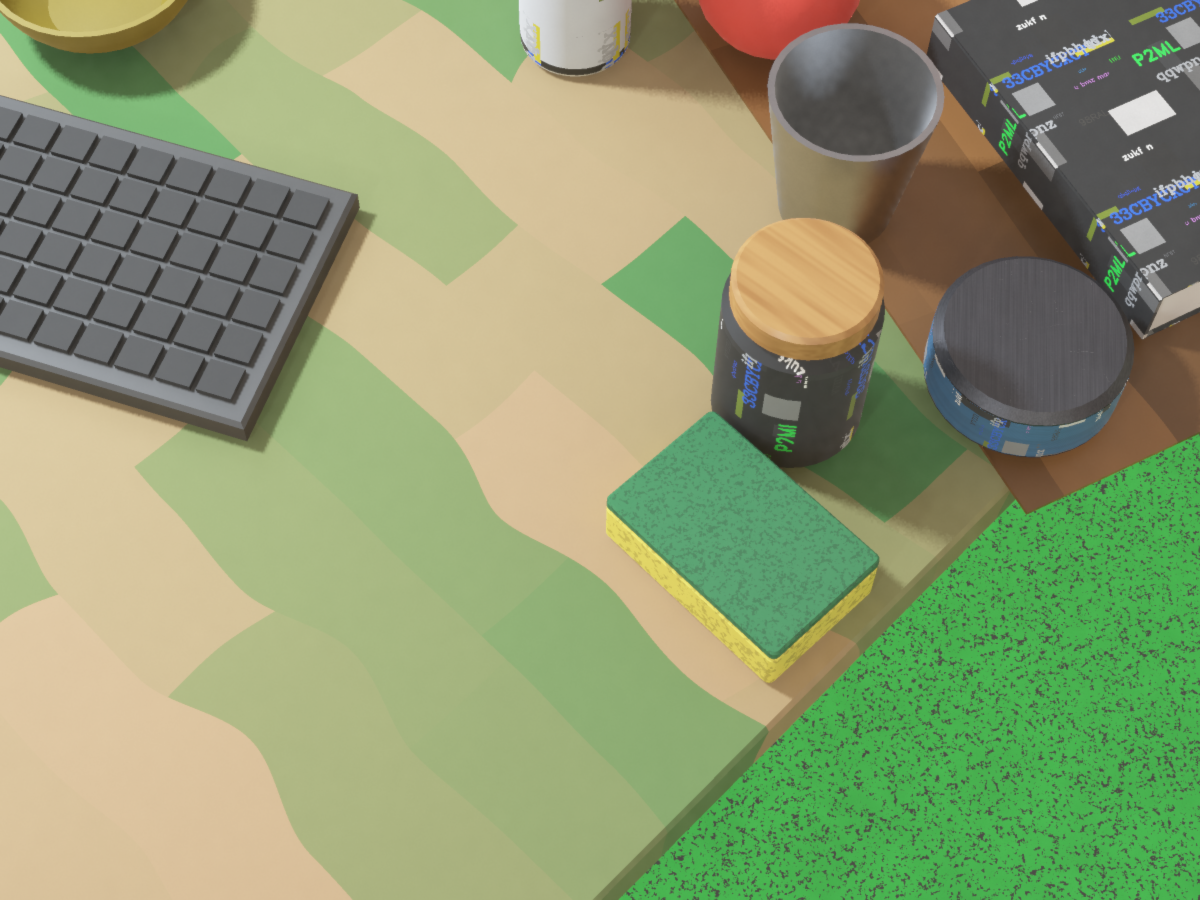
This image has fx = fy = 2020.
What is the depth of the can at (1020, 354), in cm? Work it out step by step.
True size ≈ 8.3 cm
Opposite edges: (931, 328), (1124, 385)
Size in the image = √((1124 - 931)² + (385 - 328)²) = 201 px
Distance from the camera = focal length × true size / size in the image = 2020 × 8.3 / 201 = 83.4 cm
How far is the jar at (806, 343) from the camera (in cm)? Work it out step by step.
True size ≈ 6.3 cm
Opposite edges: (719, 323), (874, 360)
Size in the image = √((874 - 719)² + (360 - 323)²) = 159 px
Distance from the camera = focal length × true size / size in the image = 2020 × 6.3 / 159 = 80.0 cm
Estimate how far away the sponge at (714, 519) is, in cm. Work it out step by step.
True size ≈ 9.9 cm
Opposite edges: (651, 460), (830, 627)
Size in the image = √((830 - 651)² + (627 - 460)²) = 245 px
Distance from the camera = focal length × true size / size in the image = 2020 × 9.9 / 245 = 81.6 cm
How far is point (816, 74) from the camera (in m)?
0.89
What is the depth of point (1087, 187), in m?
0.89
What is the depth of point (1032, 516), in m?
1.84
